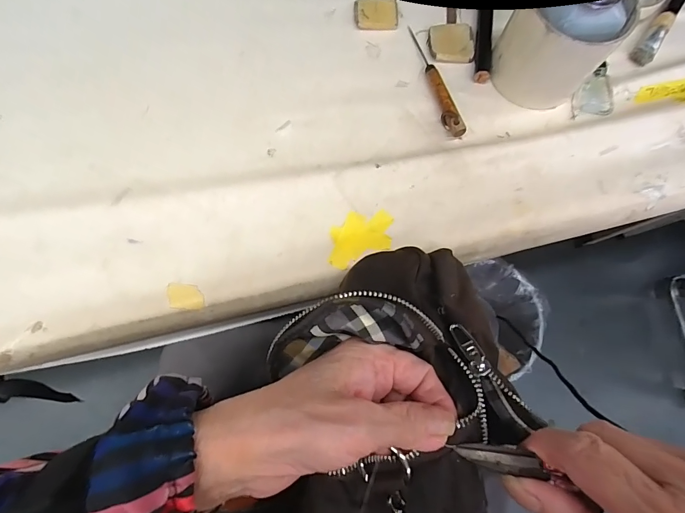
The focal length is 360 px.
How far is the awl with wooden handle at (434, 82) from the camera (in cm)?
30.9
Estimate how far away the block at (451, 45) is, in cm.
32.2
